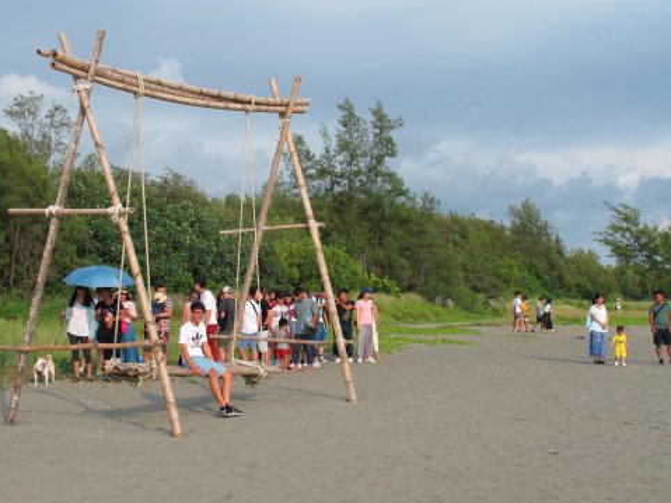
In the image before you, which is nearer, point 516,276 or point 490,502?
point 490,502

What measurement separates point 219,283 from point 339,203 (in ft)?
76.7

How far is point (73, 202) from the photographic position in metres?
38.7

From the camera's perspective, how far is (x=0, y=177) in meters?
33.8

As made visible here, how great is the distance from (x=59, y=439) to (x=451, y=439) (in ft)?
15.2

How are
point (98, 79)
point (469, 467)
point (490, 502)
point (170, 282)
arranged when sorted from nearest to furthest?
point (490, 502) < point (469, 467) < point (98, 79) < point (170, 282)

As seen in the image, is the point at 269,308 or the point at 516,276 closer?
the point at 269,308

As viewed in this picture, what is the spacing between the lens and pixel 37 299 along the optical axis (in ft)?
36.2

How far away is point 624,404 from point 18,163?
28.0 metres

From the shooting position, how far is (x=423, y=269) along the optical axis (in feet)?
202

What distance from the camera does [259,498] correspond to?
23.5 feet

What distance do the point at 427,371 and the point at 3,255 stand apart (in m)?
22.2

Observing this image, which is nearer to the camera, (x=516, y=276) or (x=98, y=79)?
(x=98, y=79)

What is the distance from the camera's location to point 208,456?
9.03 metres

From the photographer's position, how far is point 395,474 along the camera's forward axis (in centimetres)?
810

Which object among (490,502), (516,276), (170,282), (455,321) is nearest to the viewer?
(490,502)

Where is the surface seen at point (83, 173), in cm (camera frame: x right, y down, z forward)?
(-1234, -384, 4115)

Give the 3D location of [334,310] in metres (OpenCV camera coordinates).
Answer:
(-0.02, 0.93, 13.18)

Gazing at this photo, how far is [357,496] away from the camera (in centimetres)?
724

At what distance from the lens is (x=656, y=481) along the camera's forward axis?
25.3 ft

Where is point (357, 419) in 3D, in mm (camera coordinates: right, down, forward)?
(308, 2312, 11520)

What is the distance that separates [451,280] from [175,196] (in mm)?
20915

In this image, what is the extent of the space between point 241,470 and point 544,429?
4.30m
